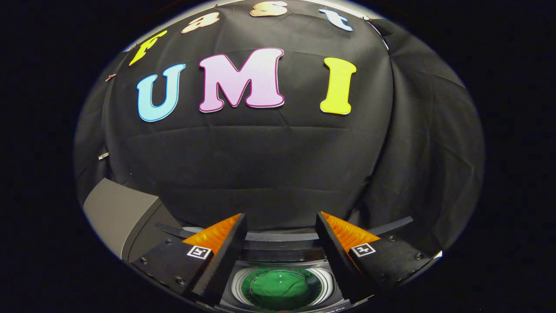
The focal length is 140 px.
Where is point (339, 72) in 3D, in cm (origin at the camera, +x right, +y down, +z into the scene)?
(24.3, -42.6, 43.7)

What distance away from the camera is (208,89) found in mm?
442

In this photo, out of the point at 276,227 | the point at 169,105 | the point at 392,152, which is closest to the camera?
the point at 169,105

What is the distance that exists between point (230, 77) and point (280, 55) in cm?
21.9

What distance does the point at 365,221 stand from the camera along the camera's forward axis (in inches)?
28.11

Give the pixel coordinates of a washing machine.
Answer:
[282, 261]

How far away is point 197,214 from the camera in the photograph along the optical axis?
72.8cm

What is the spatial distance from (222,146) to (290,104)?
0.338m

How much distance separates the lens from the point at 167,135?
1.650 ft

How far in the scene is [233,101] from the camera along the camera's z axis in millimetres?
480

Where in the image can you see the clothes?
(278,288)

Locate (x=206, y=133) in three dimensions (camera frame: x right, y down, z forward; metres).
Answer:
(-0.313, -0.141, 0.529)

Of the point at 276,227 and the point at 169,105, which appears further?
the point at 276,227

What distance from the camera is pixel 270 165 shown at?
62.0 cm

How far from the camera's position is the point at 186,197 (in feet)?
2.174

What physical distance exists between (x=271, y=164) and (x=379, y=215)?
0.696m

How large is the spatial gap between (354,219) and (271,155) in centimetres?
74.5

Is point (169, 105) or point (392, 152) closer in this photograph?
point (169, 105)

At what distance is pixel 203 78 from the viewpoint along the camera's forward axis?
41.3 cm
